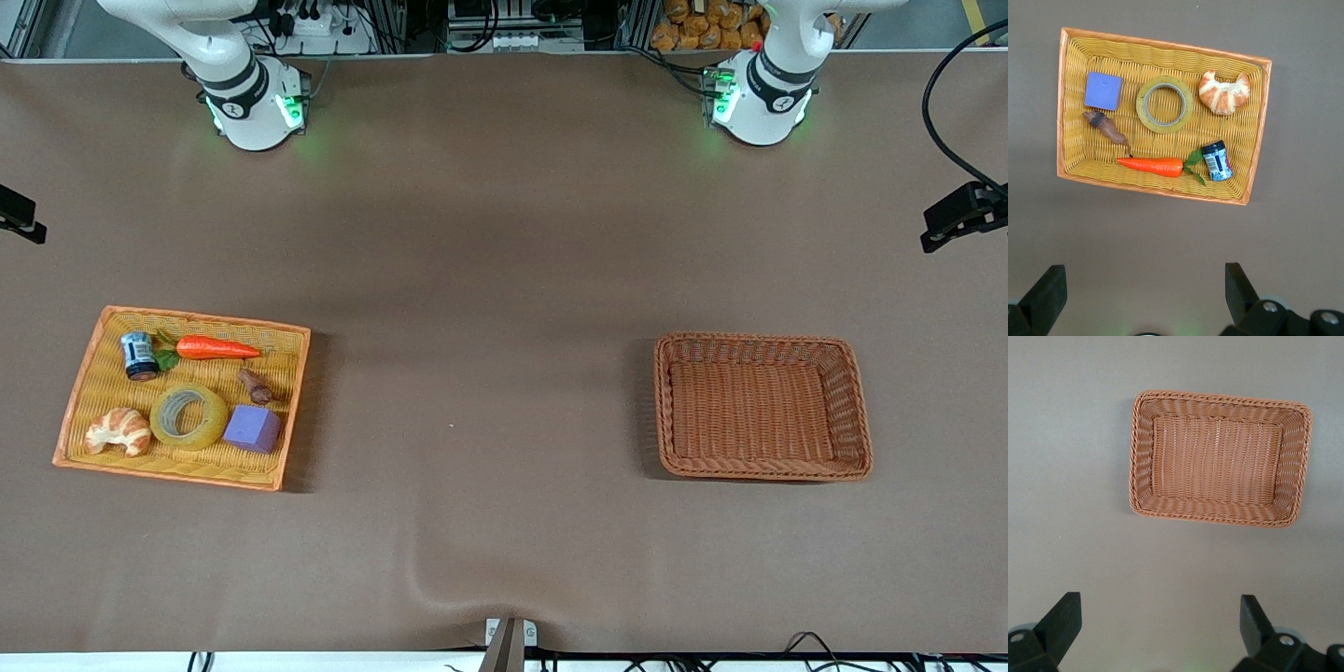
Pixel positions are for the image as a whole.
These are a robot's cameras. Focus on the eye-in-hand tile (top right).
How deep is the croissant seen at column 1224, row 91 relative to the fingertips, in the gripper's pointing direction? Give it in metres. Answer in a sentence.
Answer: That'd be 0.377 m.
How deep is the carrot seen at column 1152, row 166 relative to the fingertips, in the gripper's pointing direction? Give it in metres. Answer in a sentence.
Answer: That'd be 0.413 m.
How deep is the purple block seen at column 1103, row 91 relative to the fingertips, in the gripper's pointing direction? Give it in metres. Answer in a sentence.
Answer: That'd be 0.368 m.
How deep is the orange woven tray seen at column 1163, row 183 relative to the fingertips, in the gripper's pointing direction? Give it in metres. Answer in a sentence.
Answer: That'd be 0.401 m.
How deep is the small dark can seen at column 1218, row 160 relative to the fingertips, in the gripper's pointing direction? Give it in metres. Answer in a sentence.
Answer: That'd be 0.389 m.
Is the orange woven tray seen at column 1163, row 183 within 0.042 m of the gripper's line of approach? Answer yes or no.
Answer: yes
Q: Based on the wrist camera image, which vertical direction must the end effector shift to point directly at the purple block seen at column 1103, row 91? Answer in a sentence.
Answer: Move up in the image.
